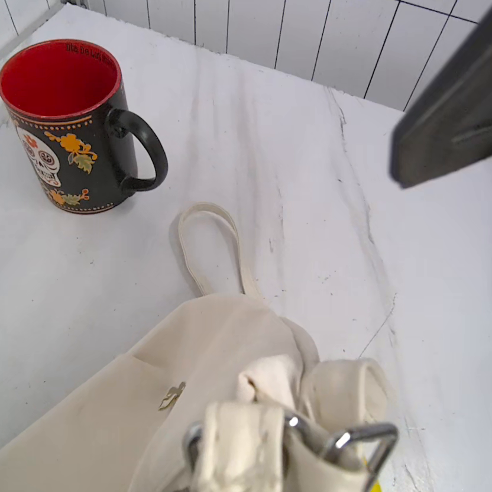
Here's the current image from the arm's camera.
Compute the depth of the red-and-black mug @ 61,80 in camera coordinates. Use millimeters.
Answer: 373
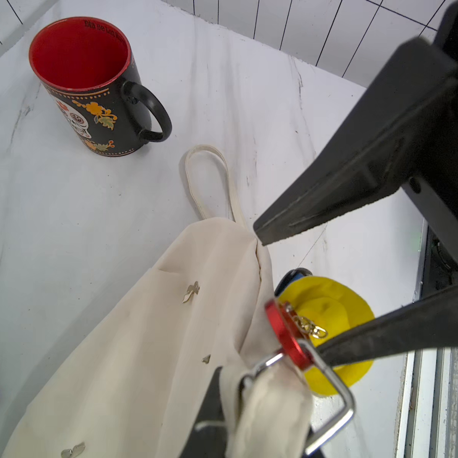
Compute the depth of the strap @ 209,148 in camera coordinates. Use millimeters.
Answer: 376
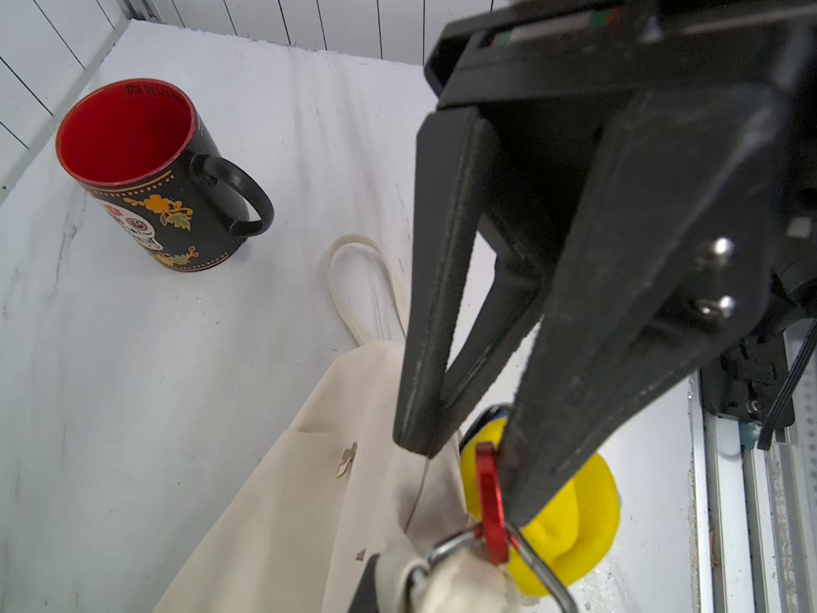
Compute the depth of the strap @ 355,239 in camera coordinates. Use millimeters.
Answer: 386
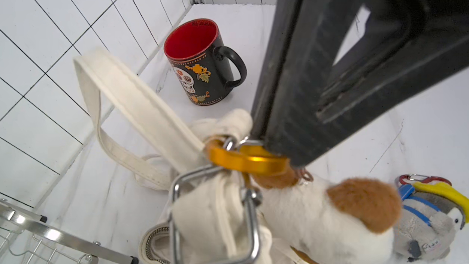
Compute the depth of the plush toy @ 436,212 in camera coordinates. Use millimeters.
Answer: 244
